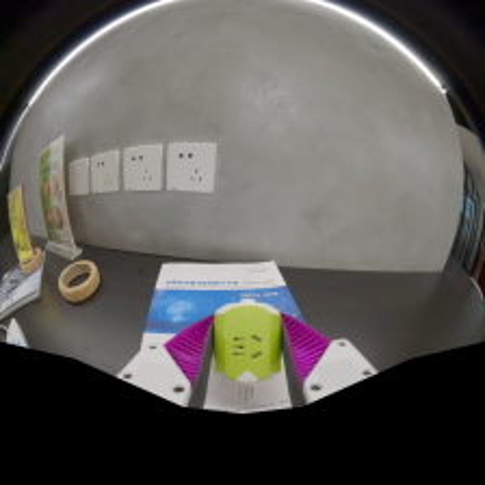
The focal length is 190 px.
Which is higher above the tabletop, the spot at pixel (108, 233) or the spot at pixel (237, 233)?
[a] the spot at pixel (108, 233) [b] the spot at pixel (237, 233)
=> [b] the spot at pixel (237, 233)
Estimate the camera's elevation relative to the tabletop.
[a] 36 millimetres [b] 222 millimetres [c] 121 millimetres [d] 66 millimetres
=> [b] 222 millimetres
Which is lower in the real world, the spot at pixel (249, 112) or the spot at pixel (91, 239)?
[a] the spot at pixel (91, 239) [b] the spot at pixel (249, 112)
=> [a] the spot at pixel (91, 239)
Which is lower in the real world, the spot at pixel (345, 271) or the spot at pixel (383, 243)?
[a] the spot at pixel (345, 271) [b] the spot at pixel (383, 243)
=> [a] the spot at pixel (345, 271)
